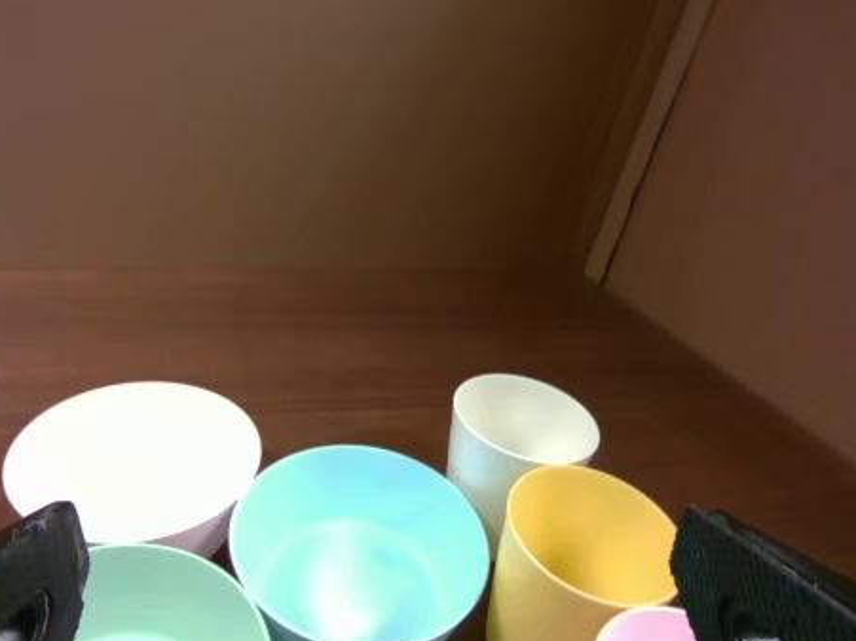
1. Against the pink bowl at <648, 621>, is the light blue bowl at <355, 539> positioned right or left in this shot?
Left.
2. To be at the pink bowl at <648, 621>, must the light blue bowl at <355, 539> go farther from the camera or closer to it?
Closer.
